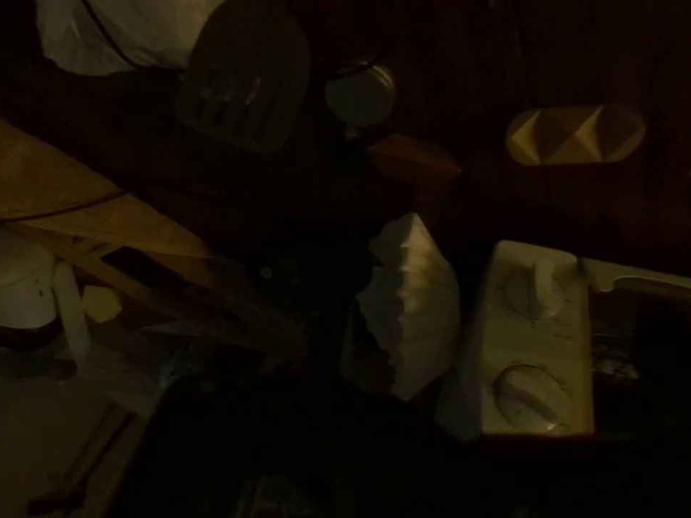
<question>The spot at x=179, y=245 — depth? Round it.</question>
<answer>About 0.47 meters</answer>
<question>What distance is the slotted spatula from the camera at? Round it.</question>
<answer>About 0.32 meters</answer>
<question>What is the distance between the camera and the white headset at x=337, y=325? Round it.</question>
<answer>Not in view</answer>
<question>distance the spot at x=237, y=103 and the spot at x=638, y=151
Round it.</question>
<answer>About 0.25 meters</answer>
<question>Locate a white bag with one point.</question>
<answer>x=129, y=37</answer>
